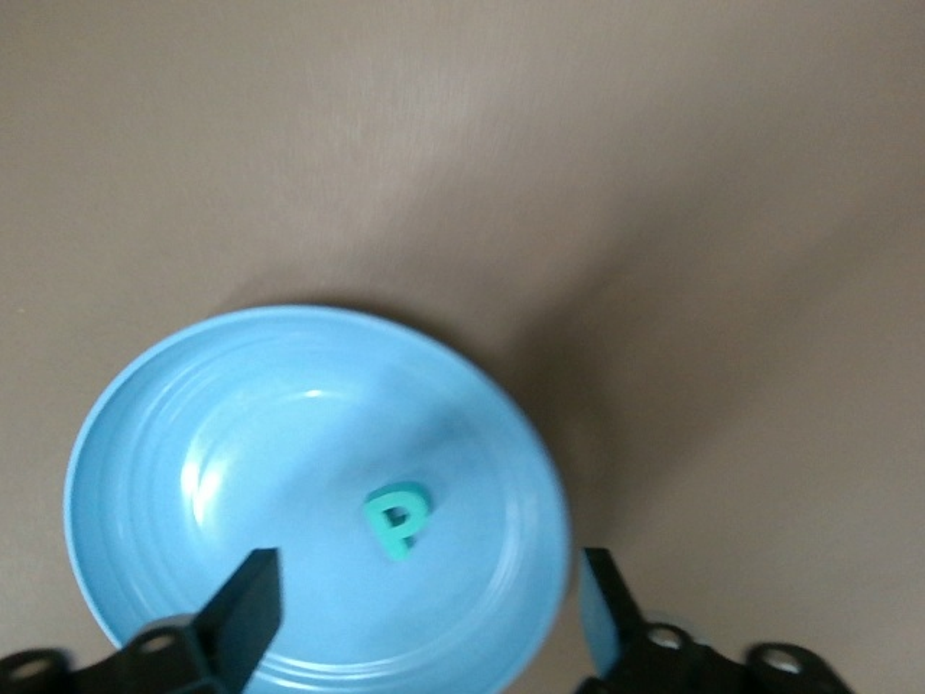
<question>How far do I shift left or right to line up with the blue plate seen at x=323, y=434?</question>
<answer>4.8 cm left to line up with the blue plate.</answer>
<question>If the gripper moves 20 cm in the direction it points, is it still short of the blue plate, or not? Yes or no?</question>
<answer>no</answer>
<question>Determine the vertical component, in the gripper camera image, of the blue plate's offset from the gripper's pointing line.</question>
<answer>2.4 cm up relative to the gripper axis.</answer>
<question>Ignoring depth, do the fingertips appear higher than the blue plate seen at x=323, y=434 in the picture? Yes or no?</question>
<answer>No.</answer>
